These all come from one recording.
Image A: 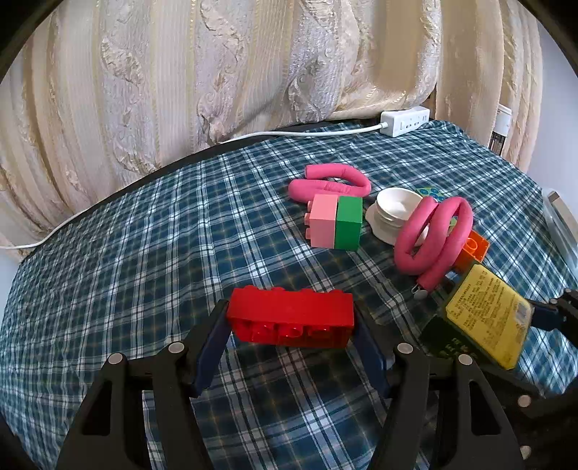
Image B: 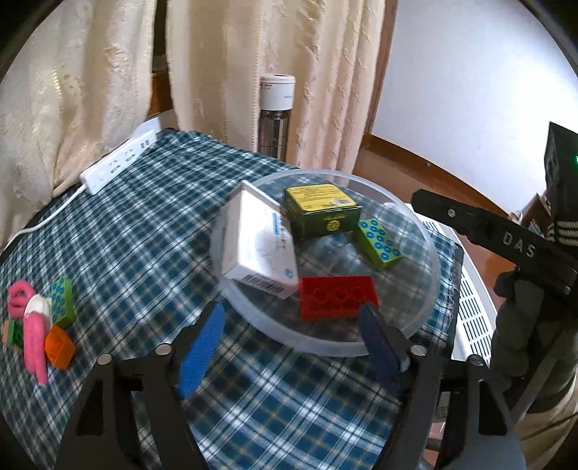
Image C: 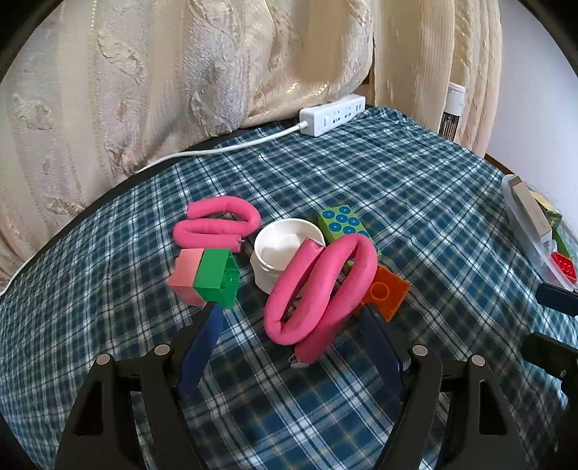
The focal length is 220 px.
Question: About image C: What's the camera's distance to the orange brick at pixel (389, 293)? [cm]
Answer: Looks like 12.6 centimeters.

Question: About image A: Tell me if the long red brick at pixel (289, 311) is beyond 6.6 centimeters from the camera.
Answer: Yes.

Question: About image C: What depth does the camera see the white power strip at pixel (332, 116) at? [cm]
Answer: Around 32.6 centimeters.

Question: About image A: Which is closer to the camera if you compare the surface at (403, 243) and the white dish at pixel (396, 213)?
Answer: Pretty sure it's the surface at (403, 243).

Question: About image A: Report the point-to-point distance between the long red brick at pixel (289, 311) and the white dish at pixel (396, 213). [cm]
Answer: Roughly 12.4 centimeters in a straight line.

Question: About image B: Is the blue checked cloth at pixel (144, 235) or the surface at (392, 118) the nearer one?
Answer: The blue checked cloth at pixel (144, 235) sits closer.

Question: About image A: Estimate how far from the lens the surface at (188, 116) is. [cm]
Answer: I'd estimate 29.9 centimeters.

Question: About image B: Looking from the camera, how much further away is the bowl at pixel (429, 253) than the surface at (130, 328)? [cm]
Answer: The bowl at pixel (429, 253) is farther by 4.8 centimeters.

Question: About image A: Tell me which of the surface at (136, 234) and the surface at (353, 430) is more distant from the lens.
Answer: The surface at (136, 234) is further.

